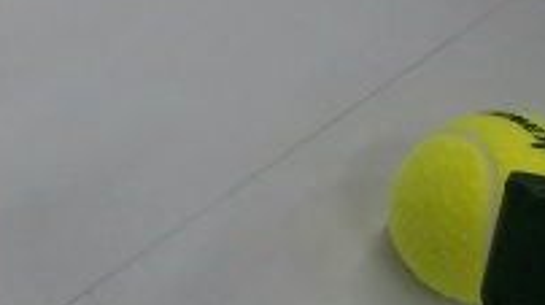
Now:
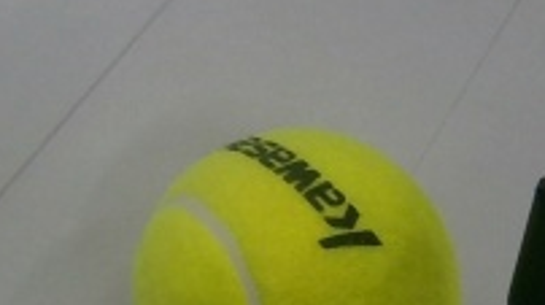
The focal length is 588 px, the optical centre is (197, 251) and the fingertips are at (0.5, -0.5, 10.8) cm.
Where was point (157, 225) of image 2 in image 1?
[427, 144]
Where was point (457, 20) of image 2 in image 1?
out of view
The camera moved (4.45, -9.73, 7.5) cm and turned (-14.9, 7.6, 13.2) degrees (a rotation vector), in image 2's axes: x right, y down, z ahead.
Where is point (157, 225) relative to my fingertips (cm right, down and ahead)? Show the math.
In image 1: (427, 144)
Lens distortion: small
Without the rotation = (427, 144) rotated by (14.9, -7.6, -13.2) degrees = (309, -62)
Disparity in y = -62 - 225 = -287 px
Pixels from centre = -62 - 251 = -313 px
Depth = (focal length · move down - pixels from centre · move ahead) / disparity = (588 · (-9.73) - (-313) · 7.5) / (-287) = (-5721.24 - (-2347.5)) / (-287) = -3373.74 / (-287) = 11.8 cm
Right of the camera = (x - centre x) · depth / focal length = (157 - 197) · 11.8 / 588 = -0.8 cm
Down from the camera = (y - centre y) · depth / focal length = (225 - 251) · 11.8 / 588 = -0.5 cm
From the fingertips = (right, down, depth) - fingertips = (-0.8, -0.5, 11.8) - (0.5, -0.5, 10.8) = (-1.3, 0.0, 1.0) cm
Between the fingers? maybe
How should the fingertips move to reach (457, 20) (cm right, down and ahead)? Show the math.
In image 1: out of view, so can't triangulate
Estimated depth ≈ 19.5 cm
Right of the camera = (x - centre x) · depth / focal length = (457 - 197) · 19.5 / 588 = 8.6 cm
Down from the camera = (y - centre y) · depth / focal length = (20 - 251) · 19.5 / 588 = -7.7 cm
From the fingertips = (right, down, depth) - fingertips = (8.6, -7.7, 19.5) - (0.5, -0.5, 10.8) = (8.1, -7.2, 8.7) cm
Between the fingers? no
